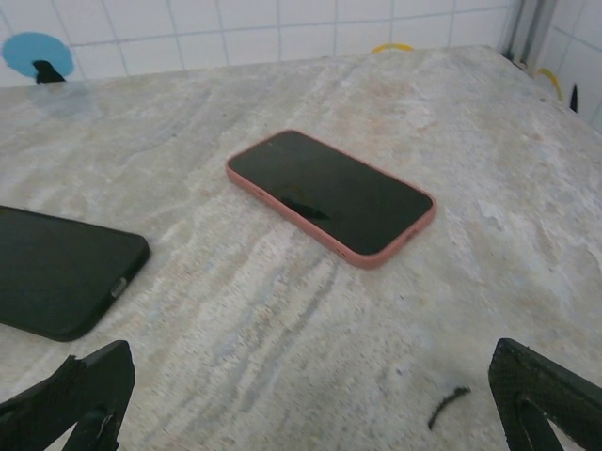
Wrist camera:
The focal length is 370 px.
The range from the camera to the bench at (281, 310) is 19.5 cm.
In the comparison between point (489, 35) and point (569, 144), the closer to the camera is point (569, 144).
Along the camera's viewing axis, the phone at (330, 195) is 24.4 cm out.
